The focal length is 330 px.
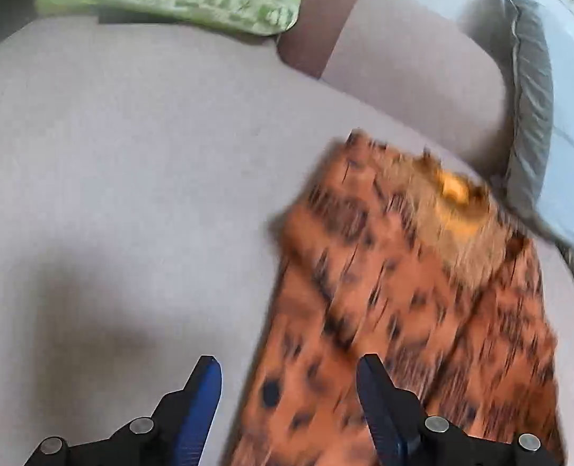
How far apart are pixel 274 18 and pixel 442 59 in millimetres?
355

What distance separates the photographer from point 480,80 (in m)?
0.57

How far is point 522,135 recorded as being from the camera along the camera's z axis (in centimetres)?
56.2

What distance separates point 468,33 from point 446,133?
0.35 meters

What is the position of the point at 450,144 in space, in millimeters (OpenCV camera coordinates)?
(332, -190, 595)

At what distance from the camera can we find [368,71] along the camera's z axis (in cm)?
55.8

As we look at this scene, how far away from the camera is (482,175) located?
0.62 metres

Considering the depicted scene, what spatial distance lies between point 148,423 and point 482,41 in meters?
0.95

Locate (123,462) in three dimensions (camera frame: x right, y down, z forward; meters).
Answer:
(-0.039, 0.053, 0.056)

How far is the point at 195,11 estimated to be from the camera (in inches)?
17.64

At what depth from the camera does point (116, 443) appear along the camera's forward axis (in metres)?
0.06

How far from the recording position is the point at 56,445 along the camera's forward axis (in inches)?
2.21

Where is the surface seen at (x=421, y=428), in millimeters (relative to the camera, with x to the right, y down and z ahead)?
(36, 50, 69)

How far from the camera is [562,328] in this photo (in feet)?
1.70

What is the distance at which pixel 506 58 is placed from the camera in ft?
2.02
